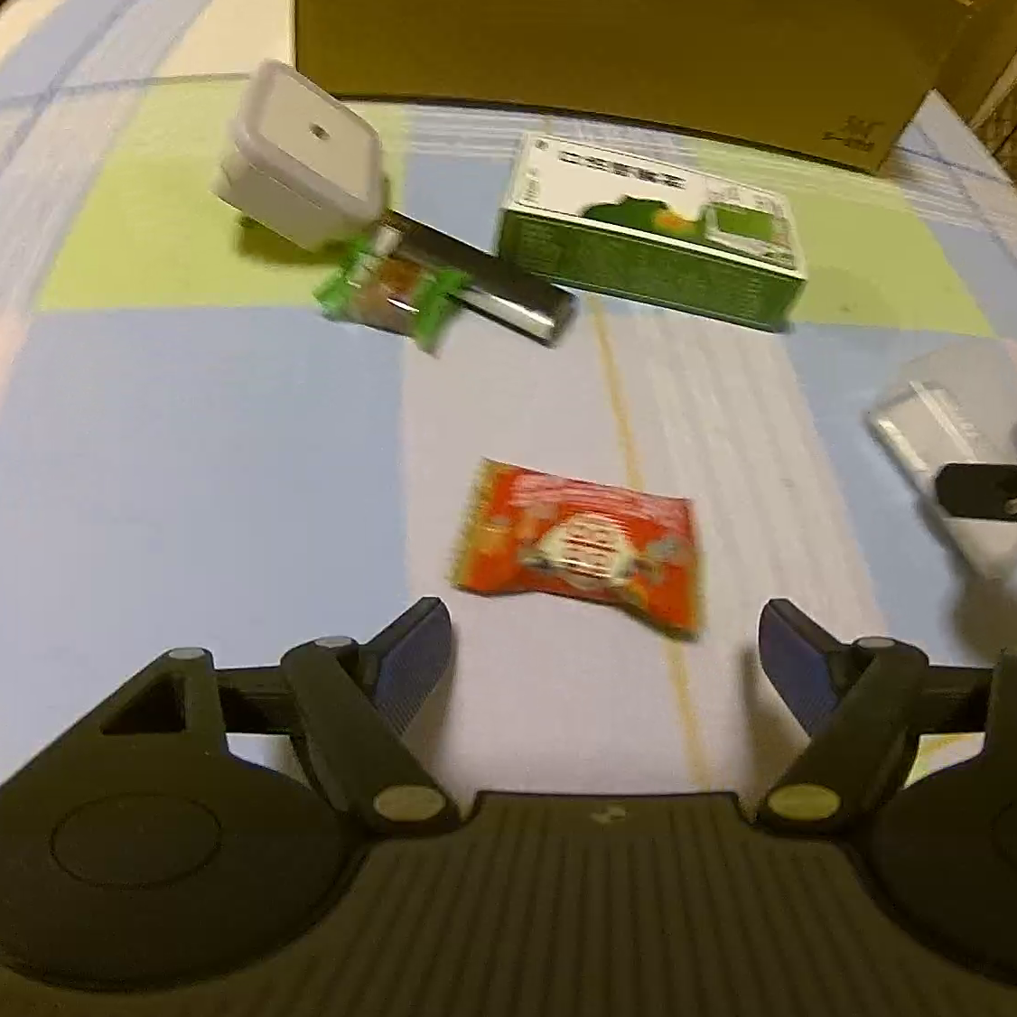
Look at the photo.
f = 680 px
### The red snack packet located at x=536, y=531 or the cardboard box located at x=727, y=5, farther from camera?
cardboard box

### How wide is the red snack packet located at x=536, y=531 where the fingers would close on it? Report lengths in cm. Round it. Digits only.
3

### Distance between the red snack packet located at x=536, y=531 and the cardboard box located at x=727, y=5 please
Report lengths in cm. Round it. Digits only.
25

